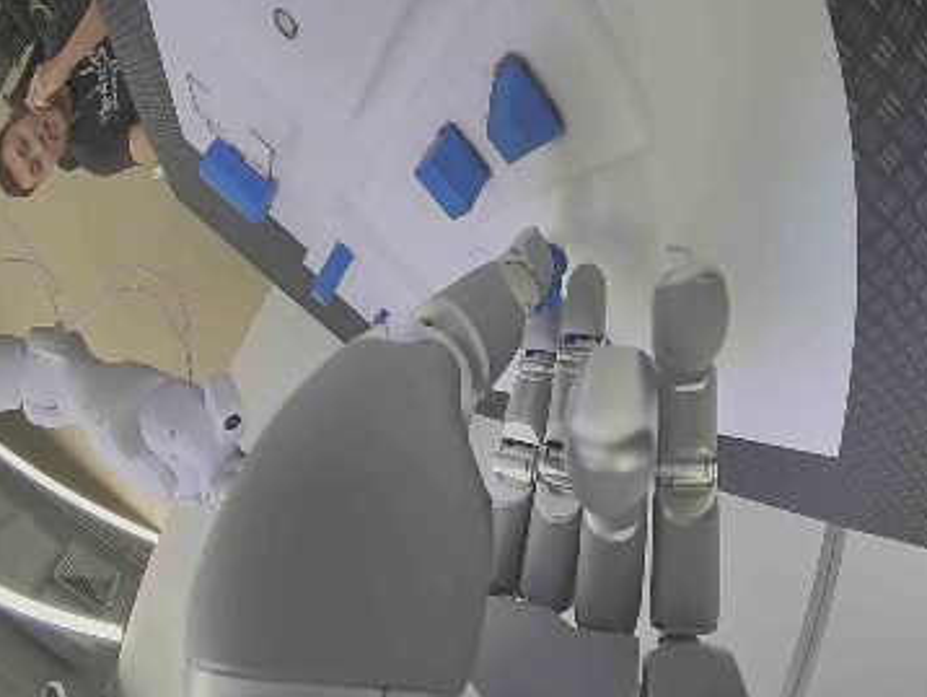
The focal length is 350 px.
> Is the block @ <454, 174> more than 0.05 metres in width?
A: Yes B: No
B
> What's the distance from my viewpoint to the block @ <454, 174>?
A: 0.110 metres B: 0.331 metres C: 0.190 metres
A
